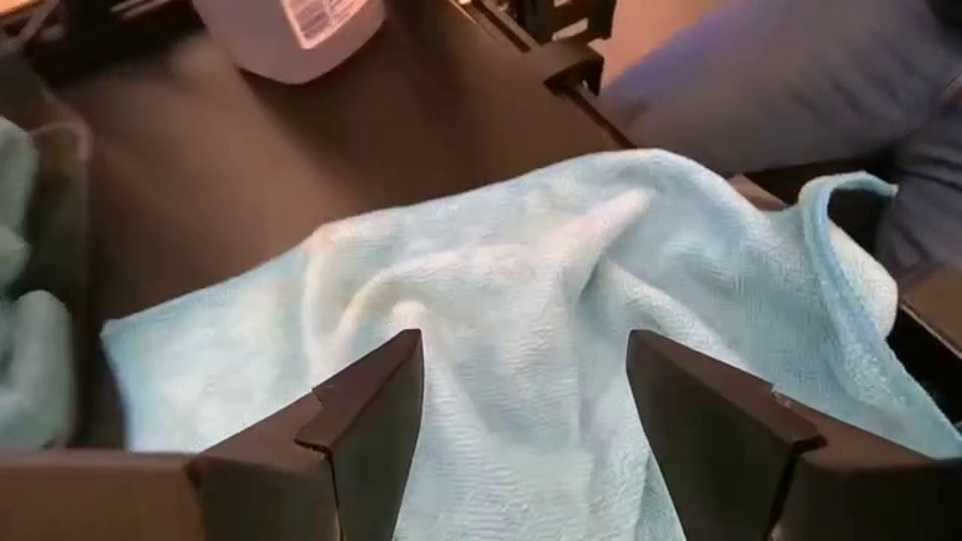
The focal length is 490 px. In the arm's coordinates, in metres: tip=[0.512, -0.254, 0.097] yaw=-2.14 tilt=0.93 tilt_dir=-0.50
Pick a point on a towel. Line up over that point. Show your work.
Towel: at (606, 247)
Spot straight below the gripper: (535, 434)
Error right in the image ≈ 0.034 m
Error up in the image ≈ 0.074 m
Image right, in the arm's axes = (cos(yaw), sin(yaw)) = (cos(-2.14), sin(-2.14)) = (-0.539, -0.842)
Image up, in the arm's axes = (-sin(yaw), cos(yaw)) = (0.842, -0.539)
Move = error right · image right + error up · image up = 0.034 · (-0.539, -0.842) + 0.074 · (0.842, -0.539) = (0.044, -0.069) m
New position = tip + move = (0.512, -0.254) + (0.044, -0.069) = (0.556, -0.323) m
Distance to move = √(0.044² + (-0.069)²) = 0.082 m
Lined up before the move (within 0.02 m)? 0.082 ≥ 0.02, so no
